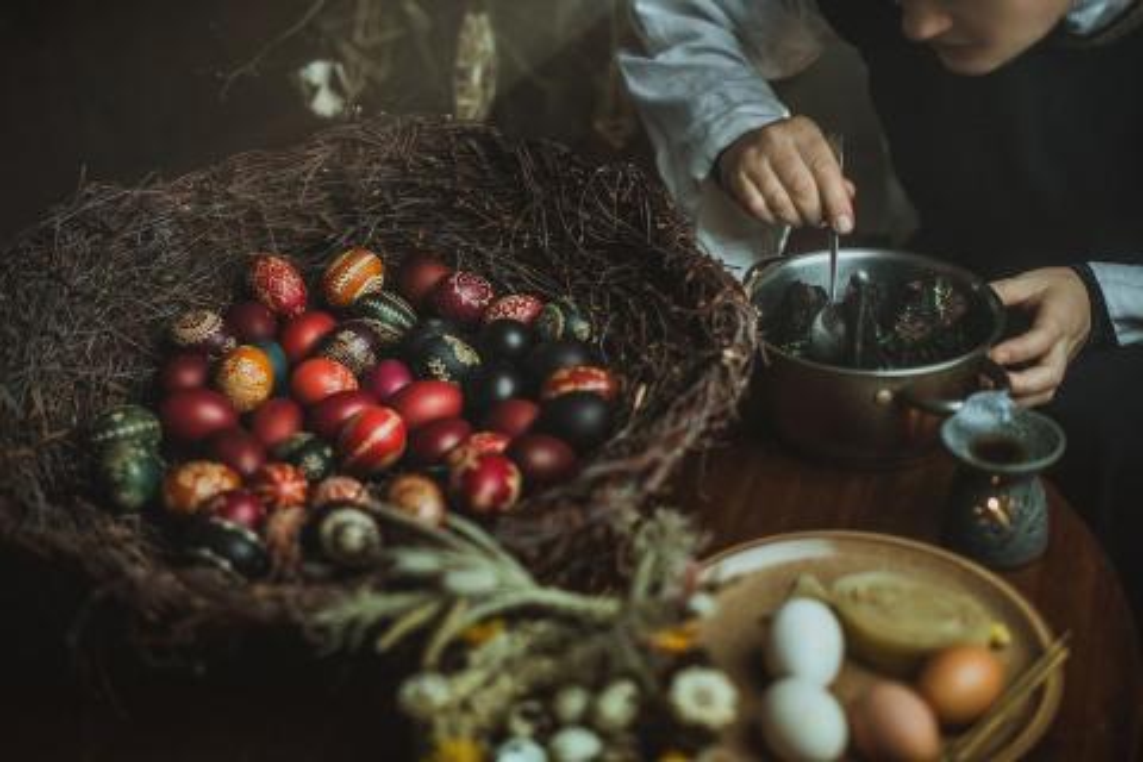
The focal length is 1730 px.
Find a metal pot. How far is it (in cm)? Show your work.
Location: (867, 391)
Endpoints: (756, 382), (998, 336)
Apparent size = √((998 - 756)² + (382 - 336)²) = 246 px
Real size ≈ 17.9 cm
Depth = focal length × real size / apparent size = 1730 × 17.9 / 246 = 125.9 cm
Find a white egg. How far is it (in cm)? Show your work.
Location: (806, 641)
Endpoints: (791, 598), (820, 684)
Apparent size = √((820 - 791)² + (684 - 598)²) = 91 px
Real size ≈ 5.7 cm
Depth = focal length × real size / apparent size = 1730 × 5.7 / 91 = 108.4 cm
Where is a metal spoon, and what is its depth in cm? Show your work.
Location: (829, 313)
Endpoints: (827, 360), (839, 136)
Apparent size = √((839 - 827)² + (360 - 136)²) = 224 px
Real size ≈ 16.8 cm
Depth = focal length × real size / apparent size = 1730 × 16.8 / 224 = 129.8 cm
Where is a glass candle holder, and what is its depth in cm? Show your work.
Location: (998, 479)
Endpoints: (998, 567), (1001, 394)
Apparent size = √((1001 - 998)² + (567 - 394)²) = 173 px
Real size ≈ 12.0 cm
Depth = focal length × real size / apparent size = 1730 × 12.0 / 173 = 120.0 cm
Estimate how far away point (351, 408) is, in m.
1.30
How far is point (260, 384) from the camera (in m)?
1.34
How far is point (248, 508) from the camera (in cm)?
117.3
